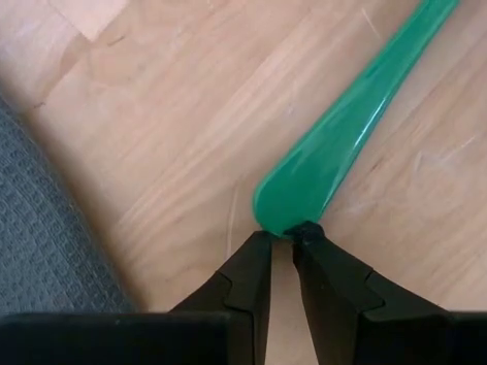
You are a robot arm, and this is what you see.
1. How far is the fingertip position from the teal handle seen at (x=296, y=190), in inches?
Roughly 0.8 in.
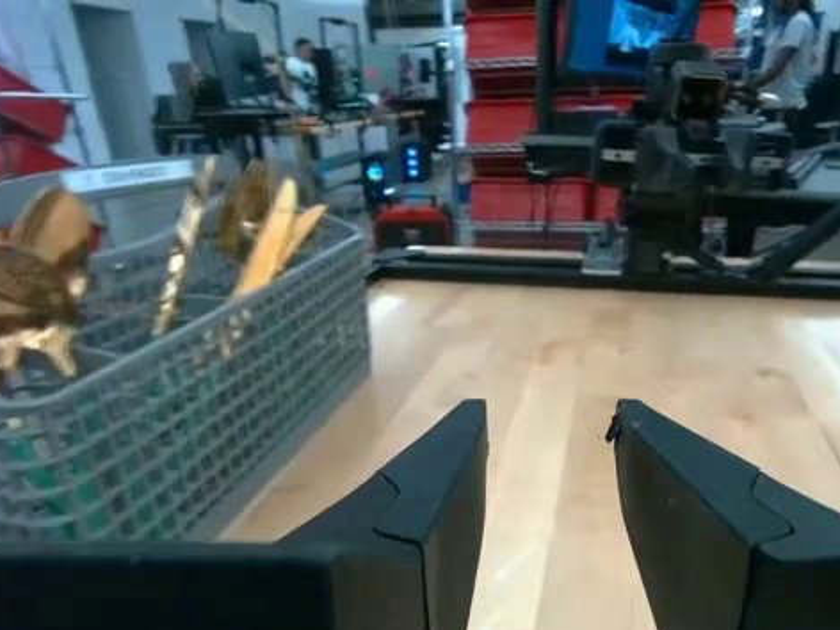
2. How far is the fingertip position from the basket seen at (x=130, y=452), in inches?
Roughly 9.7 in.
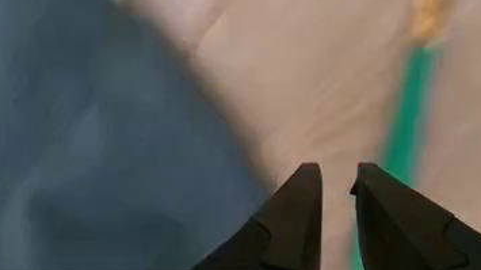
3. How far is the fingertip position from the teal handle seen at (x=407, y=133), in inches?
Roughly 3.1 in.
